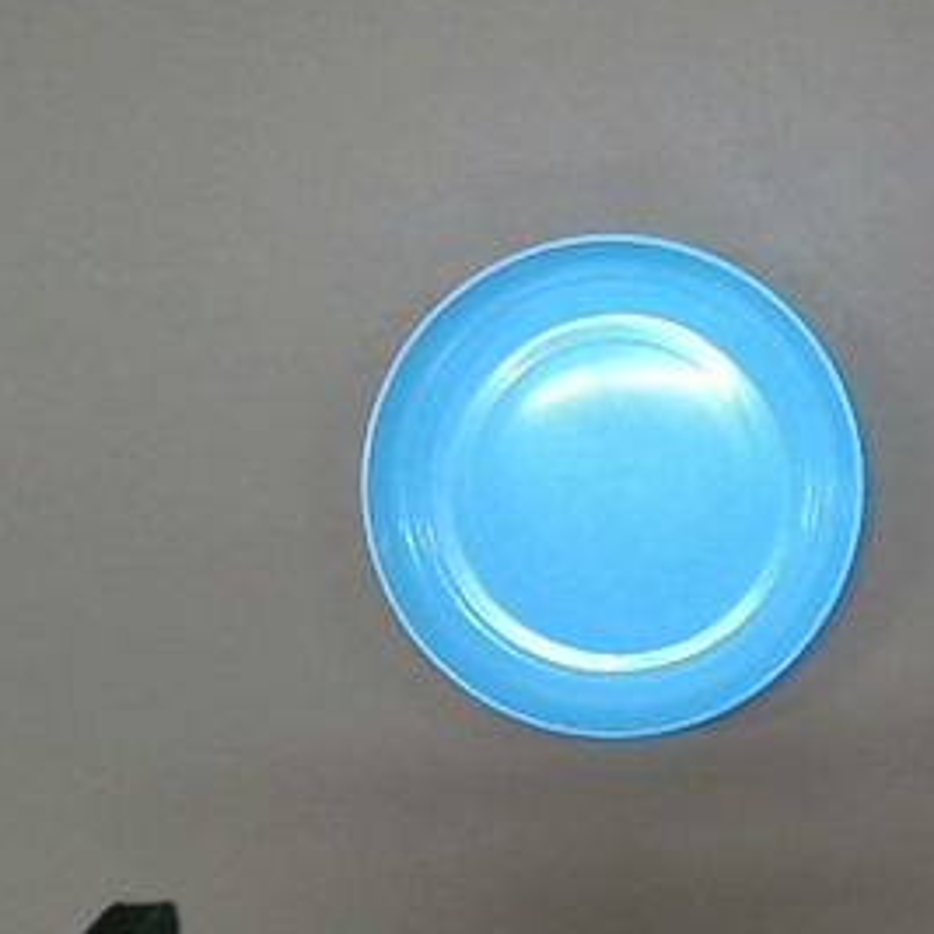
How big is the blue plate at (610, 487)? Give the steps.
Real span ≈ 20.0 cm
Edges: (362, 486), (865, 486)
Span in pixels = 865 - 362 = 503 px
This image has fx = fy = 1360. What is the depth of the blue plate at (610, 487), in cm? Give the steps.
Depth = focal length · real span / span in pixels = 1360 · 20.0 / 503 = 54.1 cm
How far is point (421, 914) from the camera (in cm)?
55.7
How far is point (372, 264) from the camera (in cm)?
56.3
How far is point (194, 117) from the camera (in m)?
0.567
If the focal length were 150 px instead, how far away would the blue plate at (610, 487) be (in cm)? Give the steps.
Depth = focal length · real span / span in pixels = 150 · 20.0 / 503 = 6.0 cm
